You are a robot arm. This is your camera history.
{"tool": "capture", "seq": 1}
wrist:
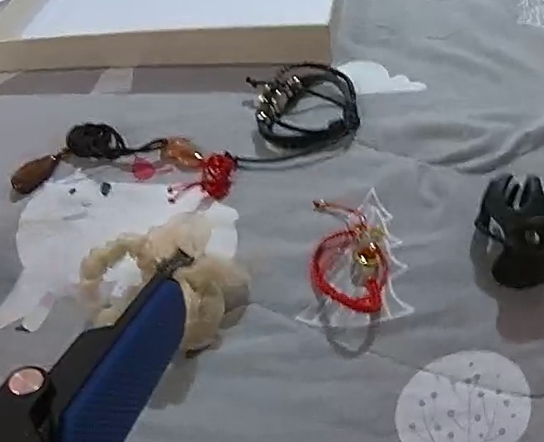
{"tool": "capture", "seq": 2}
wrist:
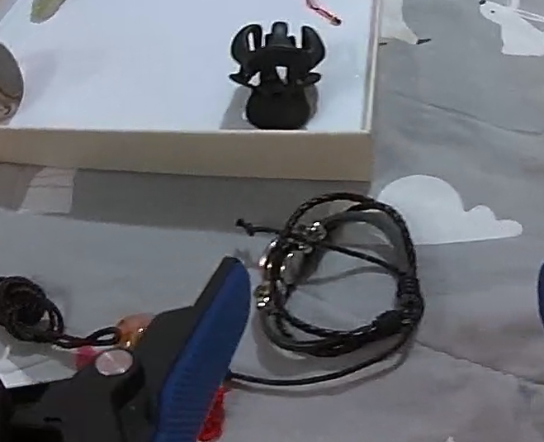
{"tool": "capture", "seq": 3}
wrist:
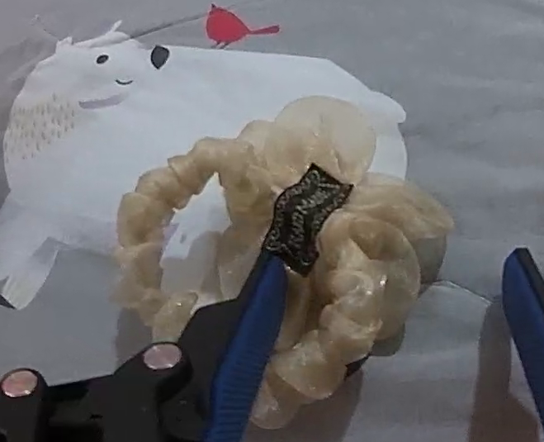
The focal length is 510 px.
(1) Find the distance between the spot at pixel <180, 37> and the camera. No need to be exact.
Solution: 0.18 metres
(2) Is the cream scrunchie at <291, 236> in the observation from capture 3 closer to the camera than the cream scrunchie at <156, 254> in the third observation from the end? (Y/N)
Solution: Y
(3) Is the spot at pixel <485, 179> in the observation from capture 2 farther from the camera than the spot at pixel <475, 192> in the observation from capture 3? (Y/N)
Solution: Y
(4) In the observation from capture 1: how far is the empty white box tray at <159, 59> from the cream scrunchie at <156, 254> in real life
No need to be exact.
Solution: 0.18 metres
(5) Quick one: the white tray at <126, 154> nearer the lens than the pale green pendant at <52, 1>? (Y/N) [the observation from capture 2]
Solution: Y
